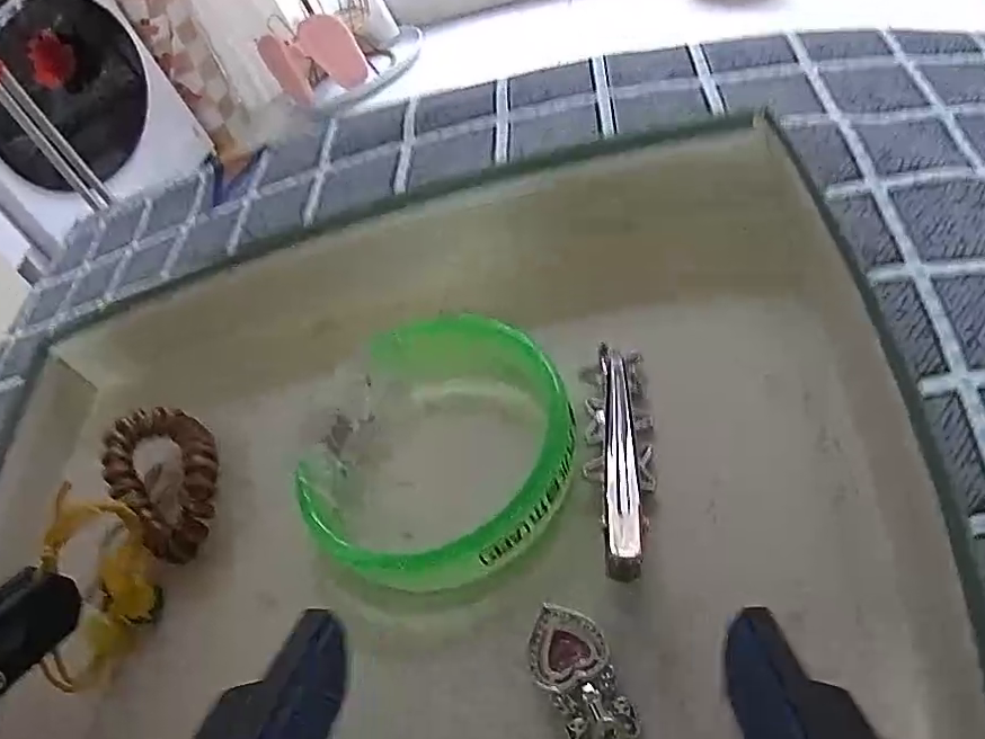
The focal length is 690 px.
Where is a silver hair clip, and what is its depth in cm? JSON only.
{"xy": [566, 650], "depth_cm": 14.6}
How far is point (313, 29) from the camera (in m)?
1.378
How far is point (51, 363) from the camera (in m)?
0.242
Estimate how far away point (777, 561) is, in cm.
14.4
